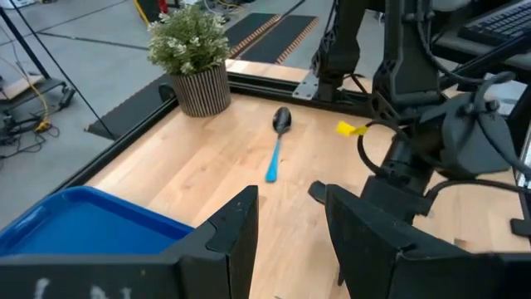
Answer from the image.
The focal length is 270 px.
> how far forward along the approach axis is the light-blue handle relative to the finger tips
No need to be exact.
About 15 in
